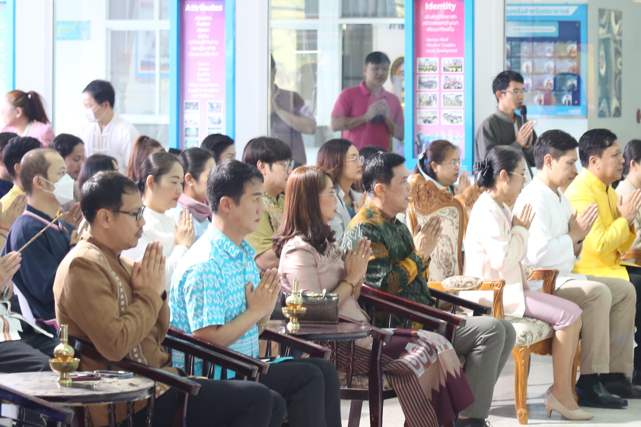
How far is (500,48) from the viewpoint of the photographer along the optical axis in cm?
1117

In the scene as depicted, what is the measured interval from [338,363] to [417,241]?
1420mm

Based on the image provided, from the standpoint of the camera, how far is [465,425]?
6.63 metres

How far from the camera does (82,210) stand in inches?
203

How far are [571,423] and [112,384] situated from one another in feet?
10.6

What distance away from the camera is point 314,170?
20.3 ft

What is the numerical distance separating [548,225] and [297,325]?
206cm

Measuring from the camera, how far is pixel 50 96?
1231 centimetres

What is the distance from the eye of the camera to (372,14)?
11.4 m

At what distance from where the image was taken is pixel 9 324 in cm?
593

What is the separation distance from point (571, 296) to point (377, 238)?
54.6 inches

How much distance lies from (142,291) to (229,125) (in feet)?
21.2

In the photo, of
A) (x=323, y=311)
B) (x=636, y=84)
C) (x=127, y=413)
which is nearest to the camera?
(x=127, y=413)

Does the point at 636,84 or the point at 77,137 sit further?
the point at 636,84

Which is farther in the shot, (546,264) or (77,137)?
(77,137)

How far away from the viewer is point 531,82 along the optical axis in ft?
36.7

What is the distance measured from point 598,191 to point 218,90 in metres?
4.21

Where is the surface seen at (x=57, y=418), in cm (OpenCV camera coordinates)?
(-80, 63, 462)

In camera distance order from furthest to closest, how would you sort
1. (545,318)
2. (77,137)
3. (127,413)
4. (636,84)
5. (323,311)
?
(636,84), (77,137), (545,318), (323,311), (127,413)

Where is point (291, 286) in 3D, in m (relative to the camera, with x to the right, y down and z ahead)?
(-0.12, 0.30, 6.08)

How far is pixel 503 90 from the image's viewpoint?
10.0 meters

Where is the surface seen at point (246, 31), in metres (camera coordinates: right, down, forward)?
(-0.56, -1.38, 11.37)

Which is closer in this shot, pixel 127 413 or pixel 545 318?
pixel 127 413
